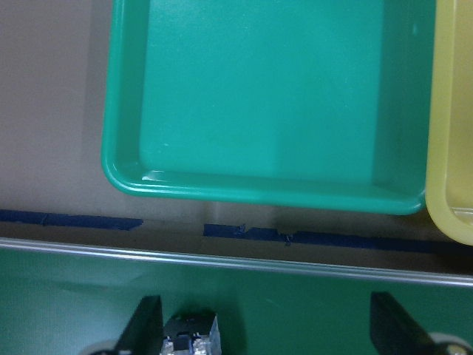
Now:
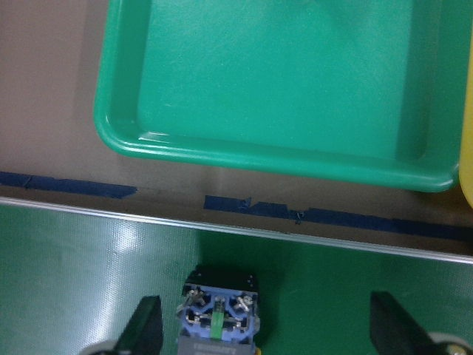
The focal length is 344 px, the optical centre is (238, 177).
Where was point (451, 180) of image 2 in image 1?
[419, 204]
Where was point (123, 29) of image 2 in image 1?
[123, 82]
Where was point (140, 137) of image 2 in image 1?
[143, 177]
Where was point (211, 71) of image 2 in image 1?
[204, 112]
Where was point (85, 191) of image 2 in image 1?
[96, 225]
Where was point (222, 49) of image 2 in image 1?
[213, 92]
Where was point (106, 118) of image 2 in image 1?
[112, 164]
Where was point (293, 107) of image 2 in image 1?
[279, 142]
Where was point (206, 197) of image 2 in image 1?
[205, 225]
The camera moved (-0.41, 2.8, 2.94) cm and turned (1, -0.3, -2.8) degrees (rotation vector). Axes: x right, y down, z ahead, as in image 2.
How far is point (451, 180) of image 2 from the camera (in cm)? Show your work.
Same point in image 1: (419, 204)
Lens distortion: small
Without the rotation = (419, 204) rotated by (-1, 0.3, 2.8) degrees = (420, 219)
Parallax in y = 219 - 180 = 39 px
Pixels from centre = 219 - 177 = 42 px
Depth = (focal length * move down - pixels from centre * move ahead) / parallax = (344 * 2.8 - 42 * 2.94) / 39 = (963.2 - 123.48) / 39 = 839.72 / 39 = 21.5 cm
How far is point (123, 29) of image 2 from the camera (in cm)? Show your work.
Same point in image 1: (123, 82)
Lens distortion: small
Without the rotation = (123, 82) rotated by (-1, 0.3, 2.8) degrees = (130, 83)
Parallax in y = 83 - 29 = 54 px
Pixels from centre = 83 - 177 = -94 px
Depth = (focal length * move down - pixels from centre * move ahead) / parallax = (344 * 2.8 - (-94) * 2.94) / 54 = (963.2 - (-276.36)) / 54 = 1239.56 / 54 = 23.0 cm
